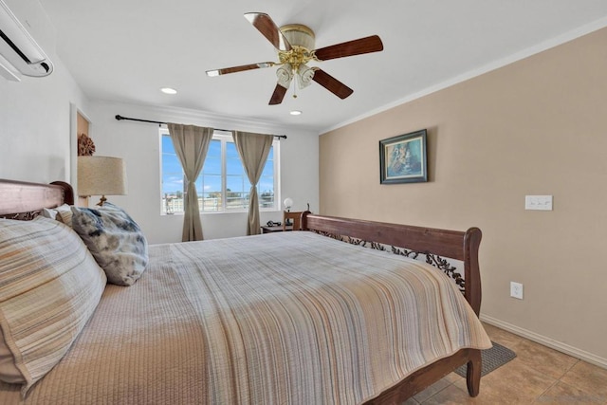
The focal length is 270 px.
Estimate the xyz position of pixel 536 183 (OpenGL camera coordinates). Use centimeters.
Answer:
(191, 16, -218)

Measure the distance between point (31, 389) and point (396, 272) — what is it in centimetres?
133

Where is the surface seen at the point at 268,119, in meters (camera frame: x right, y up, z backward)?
(-0.55, 1.30, -4.20)

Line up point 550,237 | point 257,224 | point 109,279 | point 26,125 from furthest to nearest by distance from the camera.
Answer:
1. point 257,224
2. point 550,237
3. point 26,125
4. point 109,279

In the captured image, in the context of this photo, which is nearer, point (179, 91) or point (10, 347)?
point (10, 347)

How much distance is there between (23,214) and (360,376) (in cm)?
172

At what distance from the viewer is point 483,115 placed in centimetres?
252

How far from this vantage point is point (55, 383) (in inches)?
25.2

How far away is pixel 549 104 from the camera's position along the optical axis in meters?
2.10

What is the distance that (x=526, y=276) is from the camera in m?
2.24

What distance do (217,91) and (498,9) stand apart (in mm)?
2600

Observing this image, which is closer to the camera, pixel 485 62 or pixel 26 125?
pixel 26 125

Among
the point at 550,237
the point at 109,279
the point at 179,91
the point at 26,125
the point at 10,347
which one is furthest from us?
the point at 179,91

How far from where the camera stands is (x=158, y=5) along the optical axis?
168cm

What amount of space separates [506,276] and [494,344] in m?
0.60

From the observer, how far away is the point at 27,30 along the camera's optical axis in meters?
1.32

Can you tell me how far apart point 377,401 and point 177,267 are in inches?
46.9

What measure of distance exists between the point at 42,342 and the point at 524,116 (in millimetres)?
3151

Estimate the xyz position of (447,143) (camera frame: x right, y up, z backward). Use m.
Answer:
(1.52, 0.62, -2.82)

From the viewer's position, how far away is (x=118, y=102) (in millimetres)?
3373

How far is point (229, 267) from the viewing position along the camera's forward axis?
151 cm

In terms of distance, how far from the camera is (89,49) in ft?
7.18

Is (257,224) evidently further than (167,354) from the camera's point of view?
Yes
